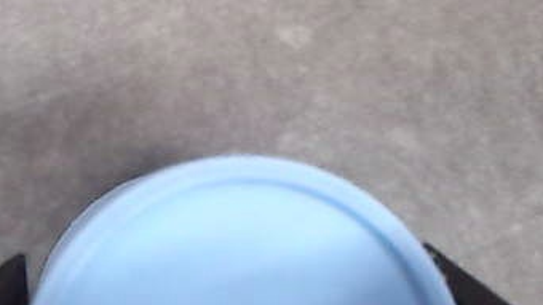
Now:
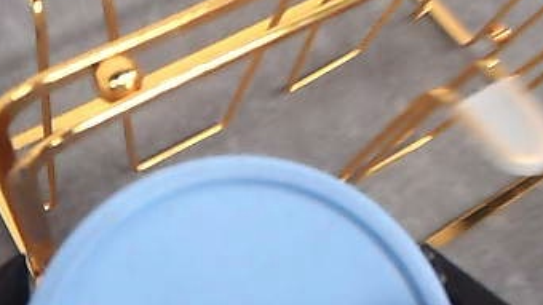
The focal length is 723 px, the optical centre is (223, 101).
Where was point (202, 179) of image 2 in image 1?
moved
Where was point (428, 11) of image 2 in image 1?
out of view
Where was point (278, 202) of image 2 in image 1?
moved
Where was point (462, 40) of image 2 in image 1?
out of view
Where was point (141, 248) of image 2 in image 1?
moved
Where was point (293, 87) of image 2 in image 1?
out of view
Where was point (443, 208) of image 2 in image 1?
out of view
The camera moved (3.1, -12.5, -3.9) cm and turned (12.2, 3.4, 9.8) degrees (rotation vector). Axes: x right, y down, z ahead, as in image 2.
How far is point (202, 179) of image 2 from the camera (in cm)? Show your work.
Match in image 1: it moved, so can't triangulate
Depth ≈ 9.5 cm
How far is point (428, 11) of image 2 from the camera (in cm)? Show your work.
Match in image 1: out of view, so can't triangulate
Depth ≈ 36.9 cm
